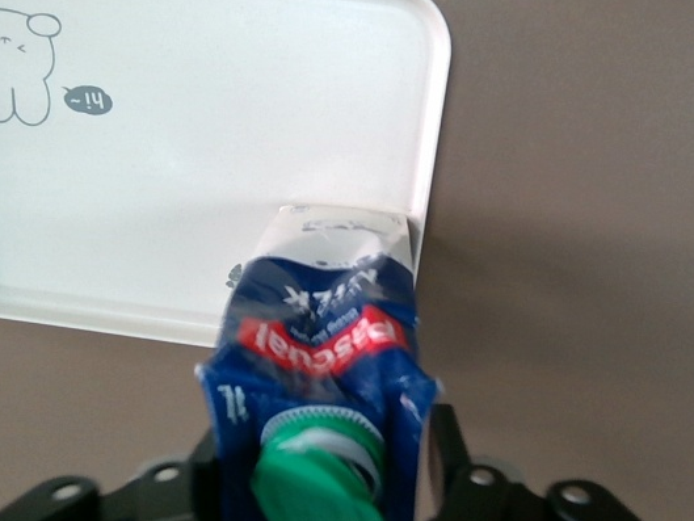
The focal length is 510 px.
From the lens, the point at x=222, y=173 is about 298 mm away.
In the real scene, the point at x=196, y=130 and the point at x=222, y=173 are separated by 28 mm, point to point.
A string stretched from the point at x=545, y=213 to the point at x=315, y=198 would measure 134 mm.
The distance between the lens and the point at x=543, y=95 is 271 mm.
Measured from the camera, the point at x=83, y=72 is 289 mm away.
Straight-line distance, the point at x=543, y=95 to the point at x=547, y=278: 108 mm.
